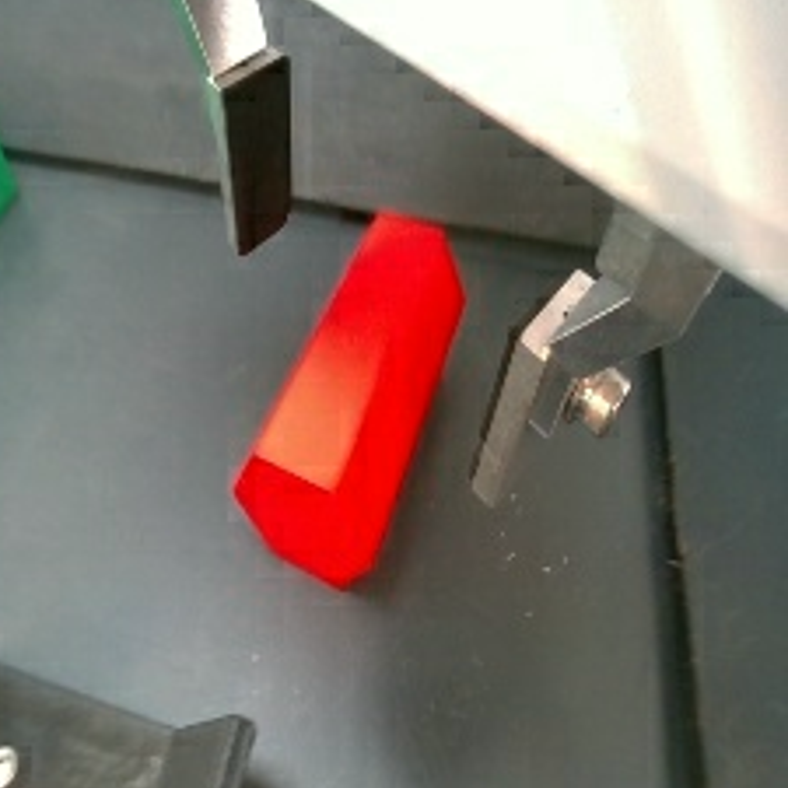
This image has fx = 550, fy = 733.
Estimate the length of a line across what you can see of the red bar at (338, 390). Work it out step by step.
Physical span ~ 4.8 cm
Edges: (291, 373), (423, 421)
Apparent span = sqrt((423 - 291)**2 + (421 - 373)**2) = 140 px
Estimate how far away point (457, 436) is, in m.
0.220
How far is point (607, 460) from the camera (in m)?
0.211
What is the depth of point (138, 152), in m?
0.309
